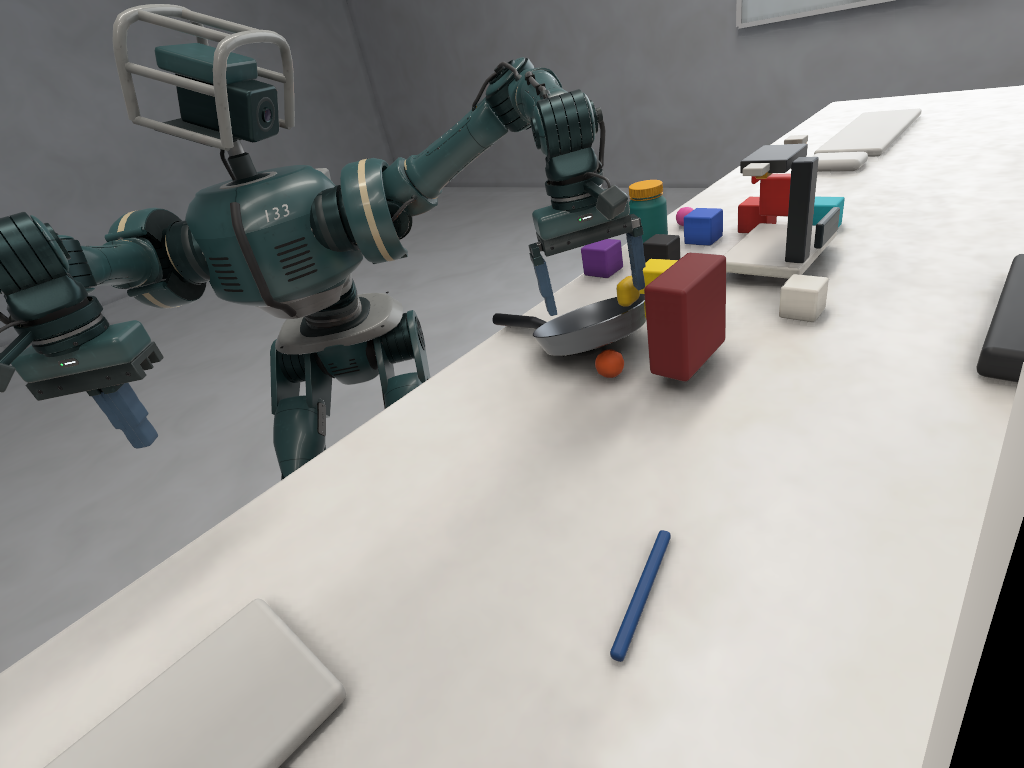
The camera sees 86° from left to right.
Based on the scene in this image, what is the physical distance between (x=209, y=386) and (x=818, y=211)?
286.9 cm

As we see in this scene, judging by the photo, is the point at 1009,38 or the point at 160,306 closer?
the point at 160,306

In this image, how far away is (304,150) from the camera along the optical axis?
557.1 centimetres

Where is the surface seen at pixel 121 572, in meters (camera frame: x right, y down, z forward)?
(-1.289, 0.622, 1.816)

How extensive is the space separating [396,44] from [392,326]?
5.287 meters

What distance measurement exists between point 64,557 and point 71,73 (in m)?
4.089

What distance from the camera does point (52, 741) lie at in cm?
48.6

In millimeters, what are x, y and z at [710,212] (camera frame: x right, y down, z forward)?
(407, -352, 1128)

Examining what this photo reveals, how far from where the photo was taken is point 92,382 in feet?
1.784

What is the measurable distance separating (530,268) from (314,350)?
2334 millimetres

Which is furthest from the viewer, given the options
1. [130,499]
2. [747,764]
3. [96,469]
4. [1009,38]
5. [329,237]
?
[1009,38]

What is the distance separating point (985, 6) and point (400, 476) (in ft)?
12.363

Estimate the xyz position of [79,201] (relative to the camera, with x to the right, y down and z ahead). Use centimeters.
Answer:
(-342.9, -144.7, 436.4)

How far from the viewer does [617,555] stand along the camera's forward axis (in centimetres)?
53.4

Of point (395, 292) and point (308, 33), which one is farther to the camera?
point (308, 33)

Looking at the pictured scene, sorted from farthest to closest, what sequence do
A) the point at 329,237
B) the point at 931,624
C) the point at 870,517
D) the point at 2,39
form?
the point at 2,39 → the point at 329,237 → the point at 870,517 → the point at 931,624

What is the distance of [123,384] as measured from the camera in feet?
1.890

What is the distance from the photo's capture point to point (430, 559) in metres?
0.576

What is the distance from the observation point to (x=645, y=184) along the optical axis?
113.5 centimetres

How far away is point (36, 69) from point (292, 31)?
212.3 cm

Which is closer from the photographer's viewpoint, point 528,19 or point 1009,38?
point 1009,38

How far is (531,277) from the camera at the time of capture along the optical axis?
3.292 m

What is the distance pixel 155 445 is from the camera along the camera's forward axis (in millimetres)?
2480
